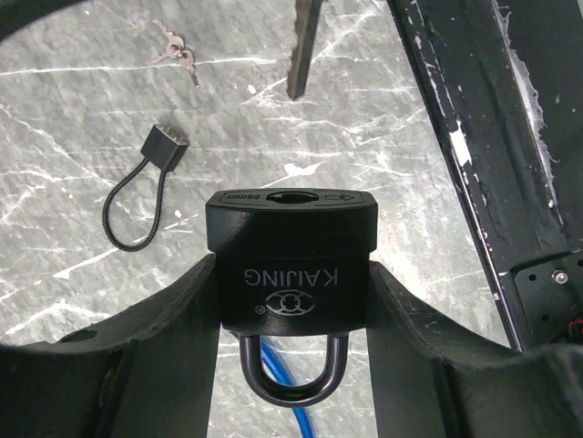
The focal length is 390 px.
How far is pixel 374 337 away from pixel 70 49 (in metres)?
0.41

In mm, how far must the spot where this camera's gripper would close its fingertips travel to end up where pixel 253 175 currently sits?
235

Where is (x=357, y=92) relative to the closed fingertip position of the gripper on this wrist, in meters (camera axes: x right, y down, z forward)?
(0.054, -0.127, 0.186)

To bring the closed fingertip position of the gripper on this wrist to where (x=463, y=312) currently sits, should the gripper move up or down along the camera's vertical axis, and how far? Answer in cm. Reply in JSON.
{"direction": "down", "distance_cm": 6.9}

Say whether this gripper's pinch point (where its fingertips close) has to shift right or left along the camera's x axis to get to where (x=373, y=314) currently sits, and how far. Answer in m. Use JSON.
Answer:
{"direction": "right", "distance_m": 0.023}

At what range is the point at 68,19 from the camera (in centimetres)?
38.1

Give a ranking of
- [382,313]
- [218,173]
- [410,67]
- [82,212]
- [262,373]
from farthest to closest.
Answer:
[82,212]
[218,173]
[410,67]
[262,373]
[382,313]

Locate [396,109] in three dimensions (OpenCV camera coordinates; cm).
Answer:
(9.0, -9.4, 33.1)

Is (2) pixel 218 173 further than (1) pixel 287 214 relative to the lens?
Yes

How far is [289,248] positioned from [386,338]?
40 millimetres

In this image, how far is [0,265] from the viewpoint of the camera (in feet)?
1.54

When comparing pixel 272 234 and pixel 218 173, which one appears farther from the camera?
pixel 218 173

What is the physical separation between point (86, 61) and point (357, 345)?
38.1 centimetres

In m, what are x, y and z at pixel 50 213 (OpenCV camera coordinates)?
(-0.257, -0.006, 0.436)

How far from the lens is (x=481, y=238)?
0.34m

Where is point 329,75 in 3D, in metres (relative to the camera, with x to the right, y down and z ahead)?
(0.033, -0.123, 0.338)

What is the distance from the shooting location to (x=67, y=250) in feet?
1.45

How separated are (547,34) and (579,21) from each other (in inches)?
0.91

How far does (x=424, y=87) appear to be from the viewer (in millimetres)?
322

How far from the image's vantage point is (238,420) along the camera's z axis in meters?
0.44

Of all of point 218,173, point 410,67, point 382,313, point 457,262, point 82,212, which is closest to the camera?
point 382,313

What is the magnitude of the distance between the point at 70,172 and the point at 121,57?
0.429 feet

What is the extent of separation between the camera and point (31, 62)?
1.313 feet

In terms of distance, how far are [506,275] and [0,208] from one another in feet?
1.73

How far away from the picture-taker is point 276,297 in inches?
5.10

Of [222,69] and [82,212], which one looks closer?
[222,69]

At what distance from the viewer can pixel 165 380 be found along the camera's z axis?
85 mm
